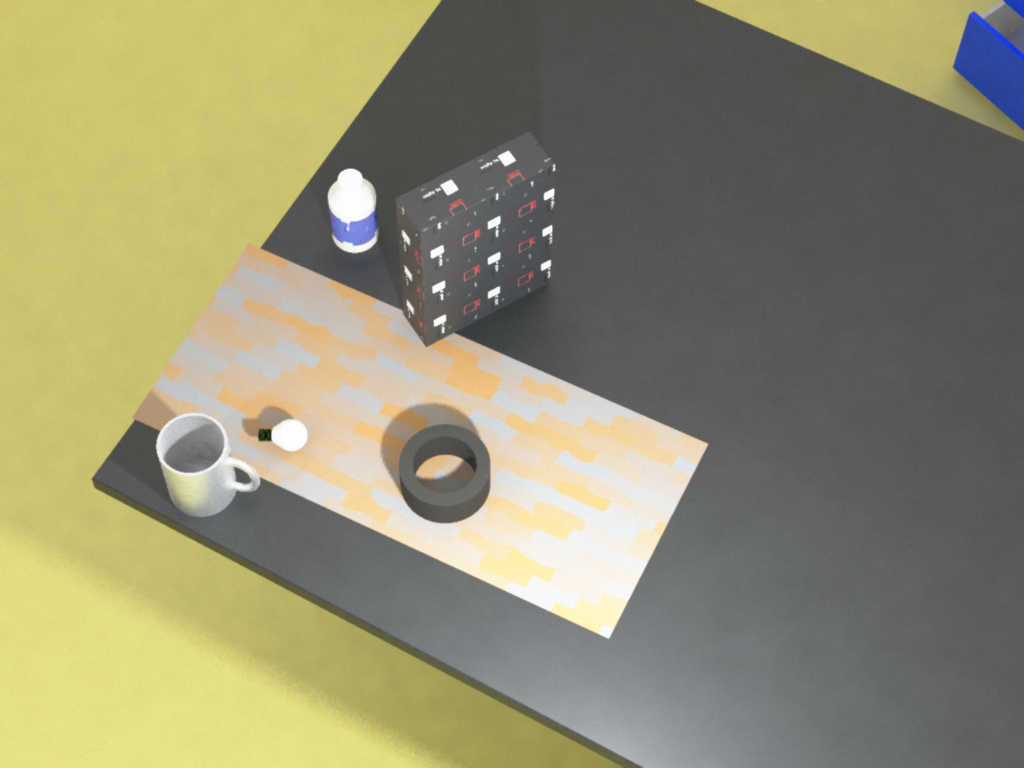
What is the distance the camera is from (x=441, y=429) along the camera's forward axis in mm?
2539

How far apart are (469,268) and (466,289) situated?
4.4 cm

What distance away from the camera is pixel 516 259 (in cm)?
260.0

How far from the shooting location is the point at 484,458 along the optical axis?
8.270 feet

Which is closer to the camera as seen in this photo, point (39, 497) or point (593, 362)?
point (593, 362)

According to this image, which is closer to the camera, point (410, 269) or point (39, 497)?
point (410, 269)

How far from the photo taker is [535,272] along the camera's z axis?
8.709 feet

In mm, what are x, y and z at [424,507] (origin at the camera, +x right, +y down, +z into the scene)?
(-103, 146, 2505)

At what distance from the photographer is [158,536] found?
3.35 m

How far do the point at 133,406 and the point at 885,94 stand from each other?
1349 millimetres

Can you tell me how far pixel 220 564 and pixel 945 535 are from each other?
126.6cm

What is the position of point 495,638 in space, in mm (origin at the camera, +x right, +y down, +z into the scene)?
(-19, 295, 2461)

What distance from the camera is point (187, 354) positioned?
2.64 metres

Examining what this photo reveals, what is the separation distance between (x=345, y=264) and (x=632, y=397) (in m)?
0.41

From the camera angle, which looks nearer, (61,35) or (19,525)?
(19,525)

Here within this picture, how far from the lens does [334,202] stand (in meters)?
2.65

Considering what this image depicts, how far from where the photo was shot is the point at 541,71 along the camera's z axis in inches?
112.75
